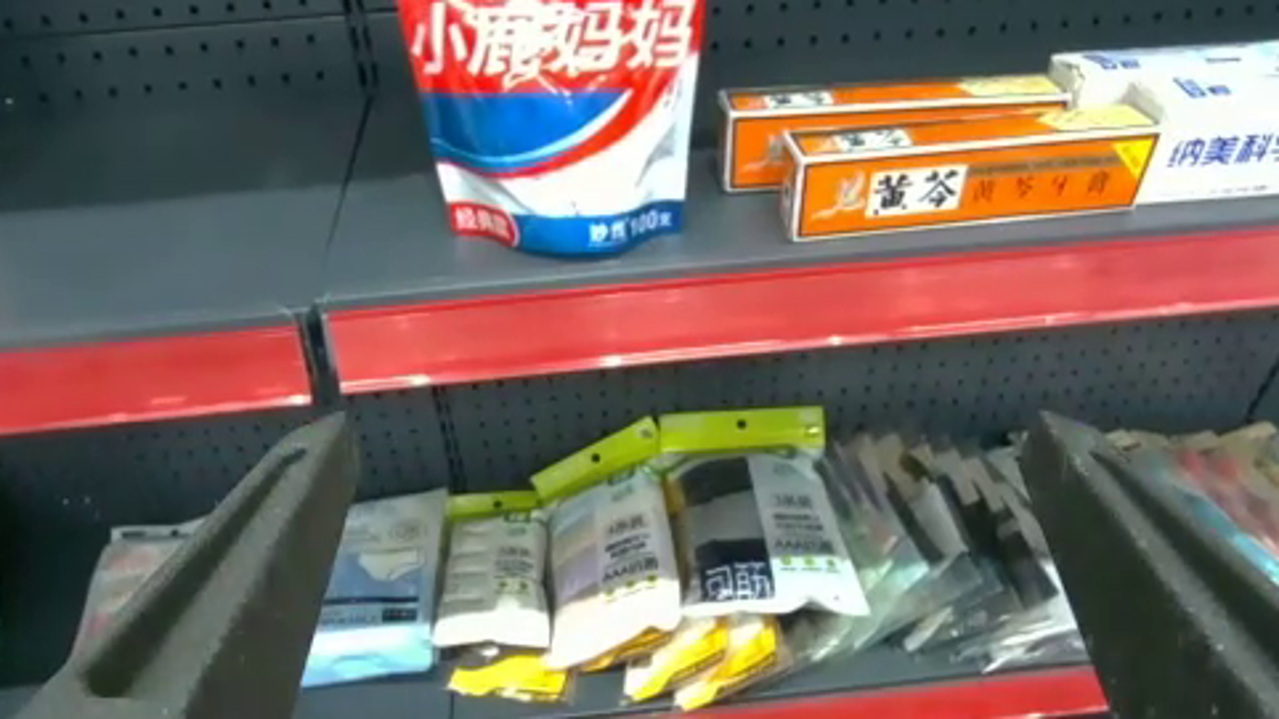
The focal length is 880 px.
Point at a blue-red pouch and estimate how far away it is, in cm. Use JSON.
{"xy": [555, 115], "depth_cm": 40.6}
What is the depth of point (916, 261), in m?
0.43
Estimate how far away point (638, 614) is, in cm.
70.9
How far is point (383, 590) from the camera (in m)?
0.77
